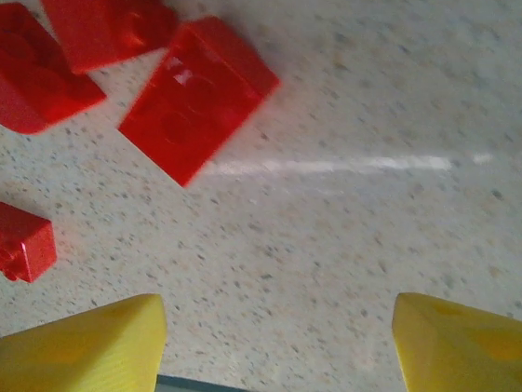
In the horizontal range covered by the tilted red brick at 198,99 and the small red brick at 11,238, is the tilted red brick at 198,99 at the left or right end?
Answer: right
Suppose both were swapped for identical balls at the same spots. Which ball would appear larger, the tilted red brick at 198,99 or the small red brick at 11,238?
Answer: the tilted red brick
Once the image is turned upside down by a half-turn rotation, is the small red brick at 11,238 on the left or right of the tilted red brick at 198,99?
Answer: right
To make the tilted red brick at 198,99 as far from the camera as the small red brick at 11,238, which way would the tilted red brick at 198,99 need to move, toward the camera or away from the camera?
Answer: away from the camera
